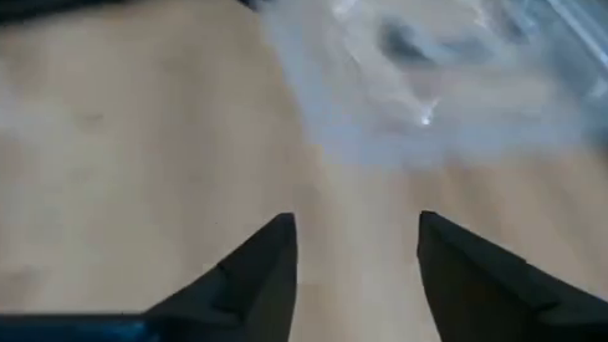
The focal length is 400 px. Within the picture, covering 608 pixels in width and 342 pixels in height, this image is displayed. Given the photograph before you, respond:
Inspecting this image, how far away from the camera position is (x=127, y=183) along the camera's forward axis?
441mm

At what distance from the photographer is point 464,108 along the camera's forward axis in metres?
0.432

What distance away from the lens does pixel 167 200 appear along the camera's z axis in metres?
0.424

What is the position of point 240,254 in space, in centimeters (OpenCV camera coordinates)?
(-1.2, 1.6, 8.0)

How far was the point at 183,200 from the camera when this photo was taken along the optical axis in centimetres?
42.2

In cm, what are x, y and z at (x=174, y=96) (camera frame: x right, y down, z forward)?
(-15.6, -9.0, 49.4)

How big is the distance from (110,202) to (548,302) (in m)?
0.444

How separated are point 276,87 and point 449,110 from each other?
199 millimetres

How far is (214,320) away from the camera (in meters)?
0.056

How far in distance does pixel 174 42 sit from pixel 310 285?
36.9cm

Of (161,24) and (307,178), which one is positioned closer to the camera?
(307,178)

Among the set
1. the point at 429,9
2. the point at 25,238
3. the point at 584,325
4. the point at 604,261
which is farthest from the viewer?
the point at 429,9

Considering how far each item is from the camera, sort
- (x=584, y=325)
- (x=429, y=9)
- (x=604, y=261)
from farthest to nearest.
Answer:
(x=429, y=9)
(x=604, y=261)
(x=584, y=325)

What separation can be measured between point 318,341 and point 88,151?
0.333 metres

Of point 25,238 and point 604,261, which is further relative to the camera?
point 25,238

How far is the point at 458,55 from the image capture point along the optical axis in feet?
1.537

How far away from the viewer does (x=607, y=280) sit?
330 millimetres

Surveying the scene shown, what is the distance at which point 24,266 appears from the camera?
1.341ft

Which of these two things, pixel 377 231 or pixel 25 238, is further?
pixel 25 238

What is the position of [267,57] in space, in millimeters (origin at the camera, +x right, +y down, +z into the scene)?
(-45, -141, 505)

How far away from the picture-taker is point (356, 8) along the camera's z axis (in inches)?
20.83

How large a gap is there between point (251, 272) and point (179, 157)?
0.400 m

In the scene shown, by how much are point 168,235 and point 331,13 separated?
0.344 meters
